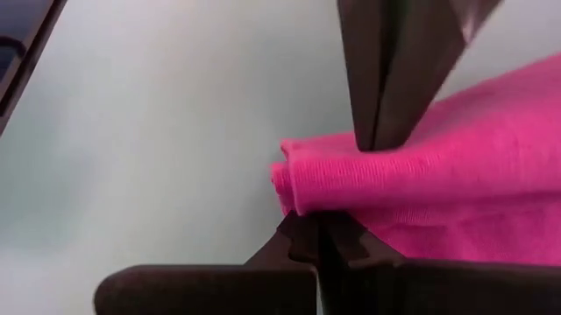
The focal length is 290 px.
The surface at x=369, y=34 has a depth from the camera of 74 millimeters.
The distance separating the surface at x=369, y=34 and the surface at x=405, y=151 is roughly 34 millimeters.
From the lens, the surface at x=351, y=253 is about 63 millimeters away.
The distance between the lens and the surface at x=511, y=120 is 84 millimeters.
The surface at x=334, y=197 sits 81 millimeters from the camera.
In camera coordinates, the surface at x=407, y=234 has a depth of 105 millimeters.
